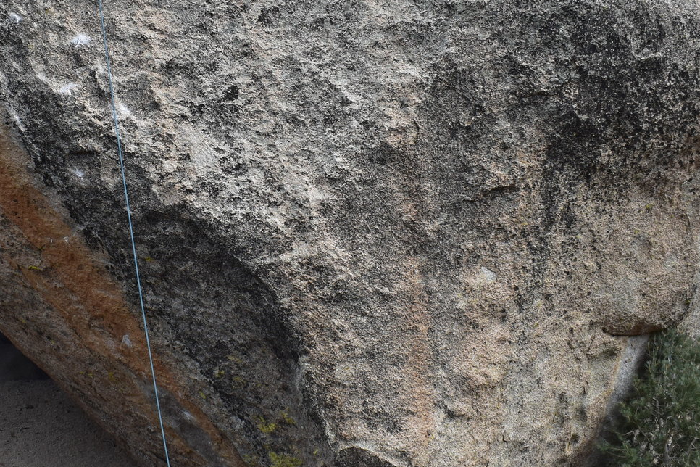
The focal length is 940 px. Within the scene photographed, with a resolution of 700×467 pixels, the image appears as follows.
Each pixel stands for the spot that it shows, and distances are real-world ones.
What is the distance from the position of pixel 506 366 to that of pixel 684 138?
1726 mm

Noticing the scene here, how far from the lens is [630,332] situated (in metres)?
6.49

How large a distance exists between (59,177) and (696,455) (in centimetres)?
438

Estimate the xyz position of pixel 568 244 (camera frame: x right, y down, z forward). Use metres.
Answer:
(1.27, 0.05, 5.85)

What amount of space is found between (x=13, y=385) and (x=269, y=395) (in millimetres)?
3661

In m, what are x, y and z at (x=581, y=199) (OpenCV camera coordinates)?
(1.34, -0.21, 5.80)

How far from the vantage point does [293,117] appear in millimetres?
5233

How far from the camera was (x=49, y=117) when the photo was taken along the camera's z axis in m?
4.98

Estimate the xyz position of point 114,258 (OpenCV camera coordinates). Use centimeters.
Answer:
(-134, 15, 527)

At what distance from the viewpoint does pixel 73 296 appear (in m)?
5.53

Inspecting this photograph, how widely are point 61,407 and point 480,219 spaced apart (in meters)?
4.26

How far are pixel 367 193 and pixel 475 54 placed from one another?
3.30ft

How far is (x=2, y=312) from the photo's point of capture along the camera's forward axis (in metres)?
6.02

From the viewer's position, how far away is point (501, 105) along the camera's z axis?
215 inches

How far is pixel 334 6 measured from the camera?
5.36 metres

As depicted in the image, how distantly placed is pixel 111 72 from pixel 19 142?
657 mm

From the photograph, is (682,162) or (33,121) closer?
(33,121)

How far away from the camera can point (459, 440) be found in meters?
5.52

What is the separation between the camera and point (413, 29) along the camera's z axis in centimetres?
537

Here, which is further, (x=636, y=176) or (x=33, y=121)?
(x=636, y=176)
